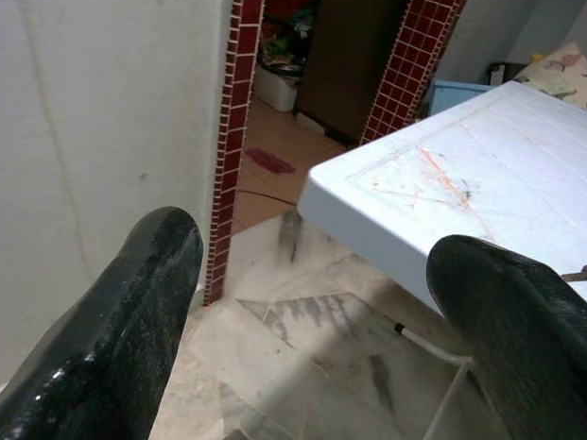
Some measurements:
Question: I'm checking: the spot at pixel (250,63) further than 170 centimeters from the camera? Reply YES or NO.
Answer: NO

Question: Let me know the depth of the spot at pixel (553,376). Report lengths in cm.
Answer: 6.2 centimeters

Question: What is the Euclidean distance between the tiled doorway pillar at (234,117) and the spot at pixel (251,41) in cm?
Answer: 14.9 centimeters

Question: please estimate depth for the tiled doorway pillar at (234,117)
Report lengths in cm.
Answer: 78.0 centimeters

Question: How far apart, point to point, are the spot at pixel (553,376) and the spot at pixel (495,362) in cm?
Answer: 1.5 centimeters

